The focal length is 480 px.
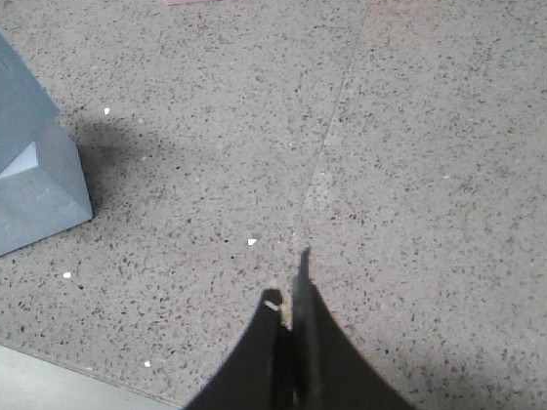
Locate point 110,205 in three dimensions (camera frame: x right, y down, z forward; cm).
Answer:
(-9.5, 0.0, 28.5)

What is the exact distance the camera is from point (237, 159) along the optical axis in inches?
11.35

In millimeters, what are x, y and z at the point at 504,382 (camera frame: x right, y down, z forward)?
(102, 78, 214)

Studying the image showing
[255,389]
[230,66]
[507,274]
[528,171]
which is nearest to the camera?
[255,389]

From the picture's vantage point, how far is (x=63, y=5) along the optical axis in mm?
379

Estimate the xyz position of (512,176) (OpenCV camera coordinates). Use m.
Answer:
(0.129, -0.016, 0.260)

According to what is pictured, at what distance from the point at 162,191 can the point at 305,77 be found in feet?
0.386

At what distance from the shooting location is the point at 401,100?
29.3 centimetres

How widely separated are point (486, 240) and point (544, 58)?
13.3 centimetres

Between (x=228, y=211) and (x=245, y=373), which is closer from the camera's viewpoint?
(x=245, y=373)

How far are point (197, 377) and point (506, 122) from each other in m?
0.218

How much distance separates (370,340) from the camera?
23.0cm

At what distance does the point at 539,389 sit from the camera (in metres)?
0.211

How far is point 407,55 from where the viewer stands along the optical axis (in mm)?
309

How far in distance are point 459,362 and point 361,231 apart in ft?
0.253

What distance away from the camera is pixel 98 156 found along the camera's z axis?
0.996 feet

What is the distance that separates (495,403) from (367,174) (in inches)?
5.02

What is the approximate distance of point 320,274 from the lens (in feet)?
0.813

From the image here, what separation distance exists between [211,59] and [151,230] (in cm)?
13.1

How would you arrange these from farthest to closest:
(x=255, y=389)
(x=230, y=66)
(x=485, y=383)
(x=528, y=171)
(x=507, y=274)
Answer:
(x=230, y=66) → (x=528, y=171) → (x=507, y=274) → (x=485, y=383) → (x=255, y=389)

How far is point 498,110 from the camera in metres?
0.281

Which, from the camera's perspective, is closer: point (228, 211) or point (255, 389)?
point (255, 389)

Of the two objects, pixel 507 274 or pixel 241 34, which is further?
pixel 241 34
